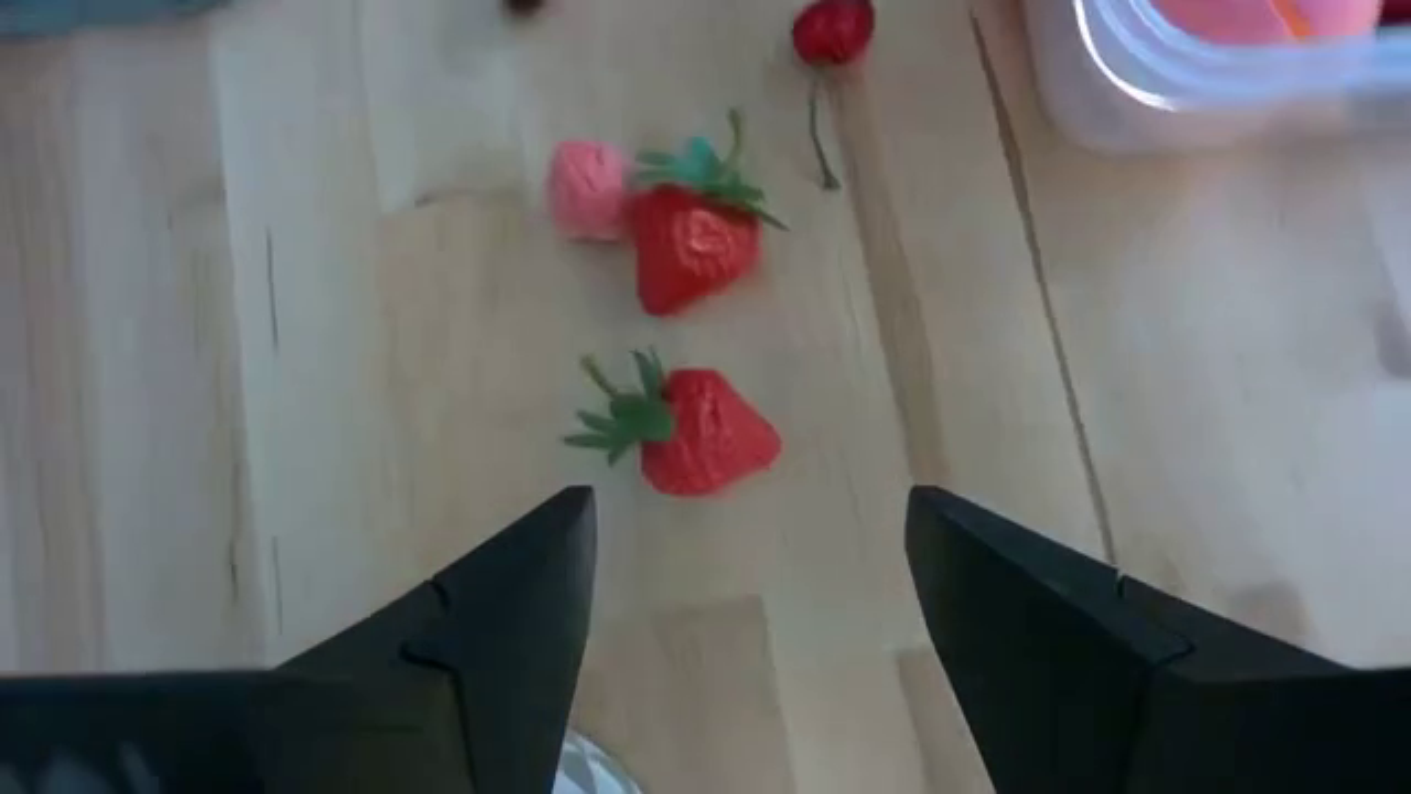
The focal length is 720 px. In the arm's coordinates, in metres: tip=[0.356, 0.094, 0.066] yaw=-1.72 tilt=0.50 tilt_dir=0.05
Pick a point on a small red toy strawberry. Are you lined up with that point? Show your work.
Small red toy strawberry: pixel (708, 440)
Spot straight below the gripper: (777, 506)
Offset right in the picture ≈ -0.015 m
Offset up in the picture ≈ 0.015 m
Picture right, in the arm's axes = (cos(yaw), sin(yaw)) = (cos(-1.72), sin(-1.72)) = (-0.149, -0.989)
Picture up, in the arm's axes = (-sin(yaw), cos(yaw)) = (0.989, -0.149)
Move = offset right × picture right + offset up × picture up = -0.015 × (-0.149, -0.989) + 0.015 × (0.989, -0.149) = (0.017, 0.013) m
Target = tip + move = (0.356, 0.094) + (0.017, 0.013) = (0.373, 0.107) m
Length of the move = √(0.017² + 0.013²) = 0.021 m
Lined up (within 0.02 m)? 0.021 ≥ 0.02, so no
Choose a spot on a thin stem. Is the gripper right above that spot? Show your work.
Thin stem: pixel (816, 89)
Spot straight below the gripper: (777, 506)
Offset right in the picture ≈ 0.011 m
Offset up in the picture ≈ 0.113 m
Picture right, in the arm's axes = (cos(yaw), sin(yaw)) = (cos(-1.72), sin(-1.72)) = (-0.149, -0.989)
Picture up, in the arm's axes = (-sin(yaw), cos(yaw)) = (0.989, -0.149)
Move = offset right × picture right + offset up × picture up = 0.011 × (-0.149, -0.989) + 0.113 × (0.989, -0.149) = (0.110, -0.028) m
Target = tip + move = (0.356, 0.094) + (0.110, -0.028) = (0.466, 0.066) m
Length of the move = √(0.110² + (-0.028)²) = 0.114 m
Lined up (within 0.02 m)? 0.114 ≥ 0.02, so no
